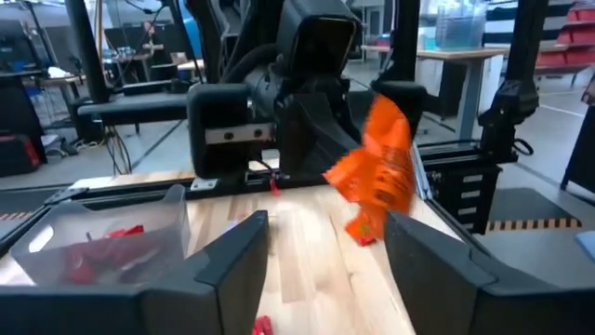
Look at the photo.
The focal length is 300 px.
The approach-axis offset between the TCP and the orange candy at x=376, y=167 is 1.6 inches.
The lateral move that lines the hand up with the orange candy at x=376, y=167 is 1.0 inches to the right.
